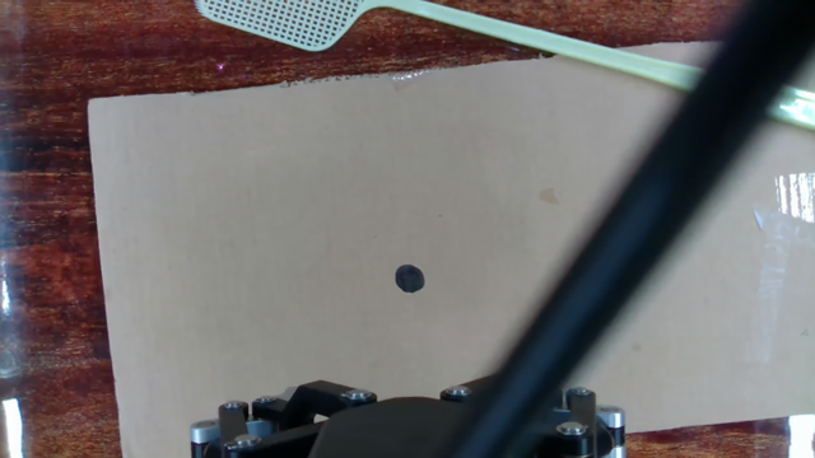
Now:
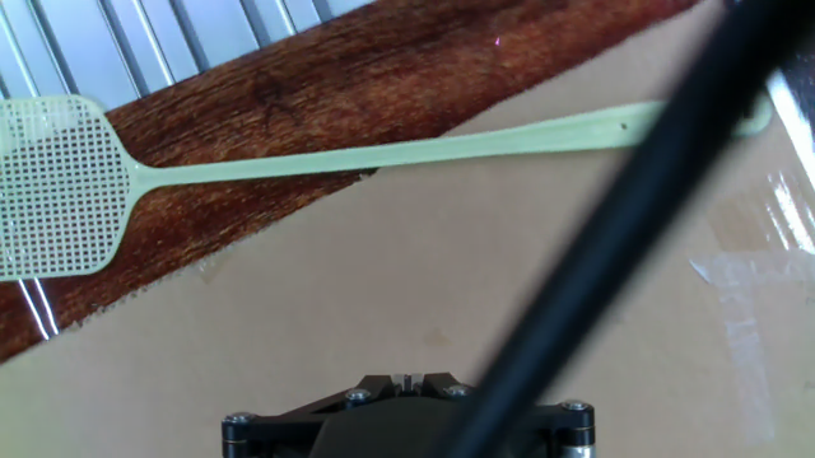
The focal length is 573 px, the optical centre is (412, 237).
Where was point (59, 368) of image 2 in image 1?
[258, 112]
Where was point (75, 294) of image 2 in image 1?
[291, 62]
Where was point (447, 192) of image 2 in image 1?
[597, 92]
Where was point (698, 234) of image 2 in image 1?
[766, 192]
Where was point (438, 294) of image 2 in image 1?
[562, 165]
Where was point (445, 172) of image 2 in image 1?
[601, 76]
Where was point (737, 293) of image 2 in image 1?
[779, 246]
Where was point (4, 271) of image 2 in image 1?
[245, 22]
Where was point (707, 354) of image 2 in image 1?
[741, 282]
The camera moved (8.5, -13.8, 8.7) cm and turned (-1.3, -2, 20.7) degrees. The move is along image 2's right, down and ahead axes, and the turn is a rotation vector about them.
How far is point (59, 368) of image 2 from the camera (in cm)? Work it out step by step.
Match in image 1: (258, 112)
Lens distortion: small
Without the rotation = (258, 112) rotated by (1.3, 2, -20.7) degrees = (242, 159)
Disparity in y = 159 - 368 = -209 px
Pixels from centre = 159 - 237 = -78 px
Depth = (focal length * move down - pixels from centre * move ahead) / disparity = (573 * (-13.8) - (-78) * 8.7) / (-209) = (-7907.4 - (-678.6)) / (-209) = -7228.8 / (-209) = 34.6 cm
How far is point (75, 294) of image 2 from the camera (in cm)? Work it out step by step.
Match in image 1: (291, 62)
Lens distortion: small
Without the rotation = (291, 62) rotated by (1.3, 2, -20.7) degrees = (255, 100)
Disparity in y = 100 - 294 = -194 px
Pixels from centre = 100 - 237 = -137 px
Depth = (focal length * move down - pixels from centre * move ahead) / disparity = (573 * (-13.8) - (-137) * 8.7) / (-194) = (-7907.4 - (-1191.9)) / (-194) = -6715.5 / (-194) = 34.6 cm
